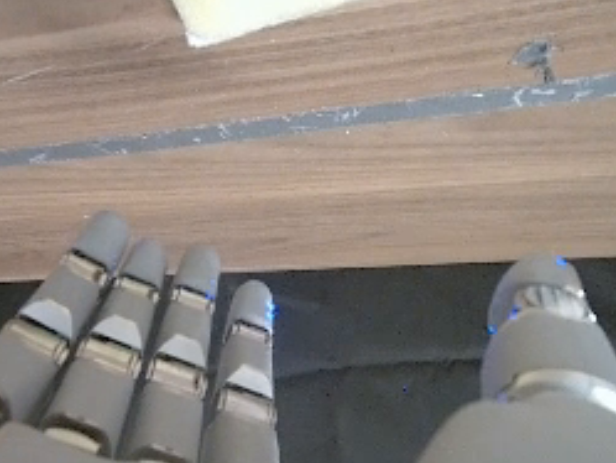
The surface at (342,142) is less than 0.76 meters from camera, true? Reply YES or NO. YES
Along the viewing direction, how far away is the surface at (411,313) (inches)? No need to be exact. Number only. 21
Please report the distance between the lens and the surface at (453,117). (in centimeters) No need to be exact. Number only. 31
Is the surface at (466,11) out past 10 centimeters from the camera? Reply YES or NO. YES
